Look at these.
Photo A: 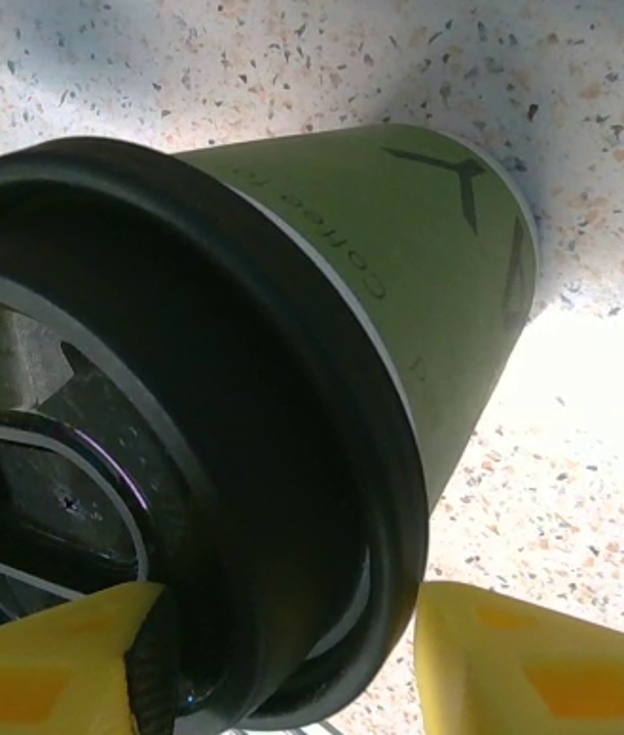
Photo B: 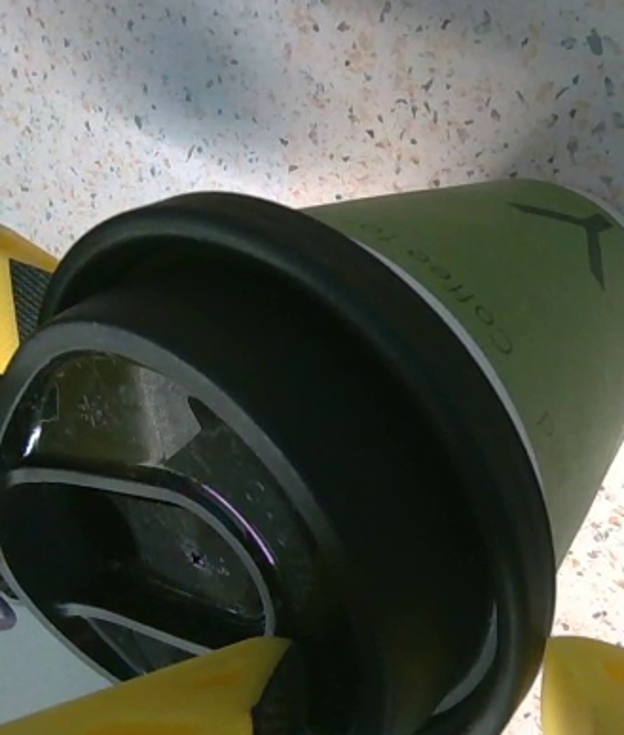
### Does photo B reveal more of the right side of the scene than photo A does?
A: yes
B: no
B

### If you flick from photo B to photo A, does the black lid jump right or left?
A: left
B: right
A

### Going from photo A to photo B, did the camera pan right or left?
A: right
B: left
B

